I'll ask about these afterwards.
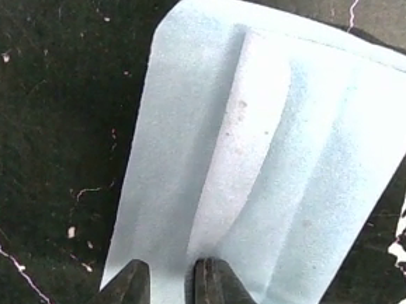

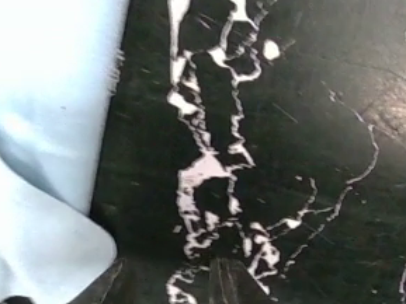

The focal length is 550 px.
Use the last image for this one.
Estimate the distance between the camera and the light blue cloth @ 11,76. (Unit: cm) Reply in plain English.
It's 16.0 centimetres away.
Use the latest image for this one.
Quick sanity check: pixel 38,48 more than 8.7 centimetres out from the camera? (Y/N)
Y
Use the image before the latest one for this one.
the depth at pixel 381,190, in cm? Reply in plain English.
About 14.8 centimetres from the camera.
